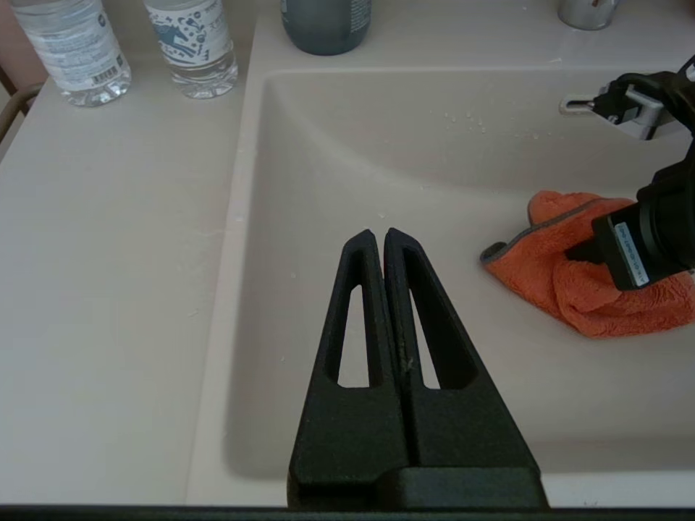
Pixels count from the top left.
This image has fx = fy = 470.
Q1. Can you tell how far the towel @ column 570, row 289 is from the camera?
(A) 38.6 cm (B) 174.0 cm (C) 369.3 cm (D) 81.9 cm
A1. A

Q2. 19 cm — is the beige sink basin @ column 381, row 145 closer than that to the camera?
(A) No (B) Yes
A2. A

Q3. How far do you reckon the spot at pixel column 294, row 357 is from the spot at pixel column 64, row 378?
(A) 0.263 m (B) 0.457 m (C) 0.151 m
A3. C

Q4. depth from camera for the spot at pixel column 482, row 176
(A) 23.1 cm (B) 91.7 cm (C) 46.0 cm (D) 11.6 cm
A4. C

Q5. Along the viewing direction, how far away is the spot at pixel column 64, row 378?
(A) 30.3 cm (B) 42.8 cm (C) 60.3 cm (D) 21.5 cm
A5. A

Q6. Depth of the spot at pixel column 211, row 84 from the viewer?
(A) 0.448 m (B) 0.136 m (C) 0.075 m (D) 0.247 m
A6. A

